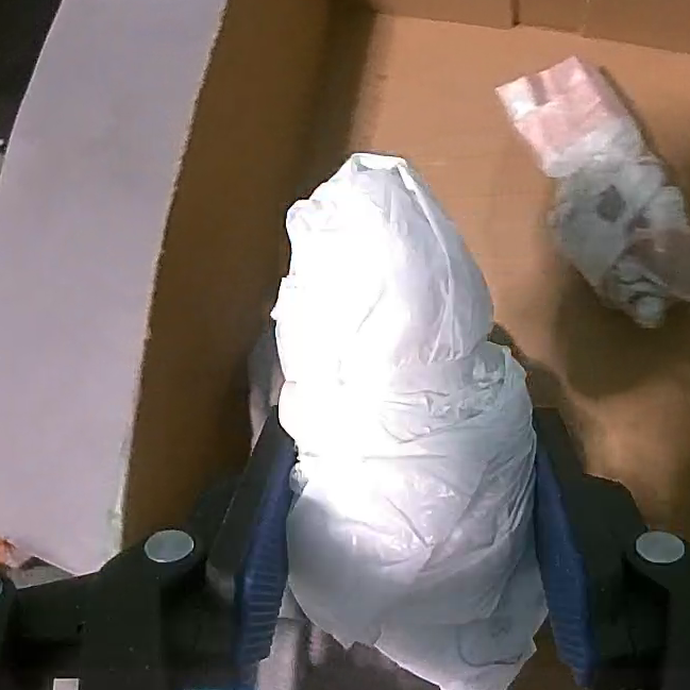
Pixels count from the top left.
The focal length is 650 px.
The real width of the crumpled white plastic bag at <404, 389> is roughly 3.9 cm.
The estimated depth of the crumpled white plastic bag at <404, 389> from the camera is 9.5 cm.
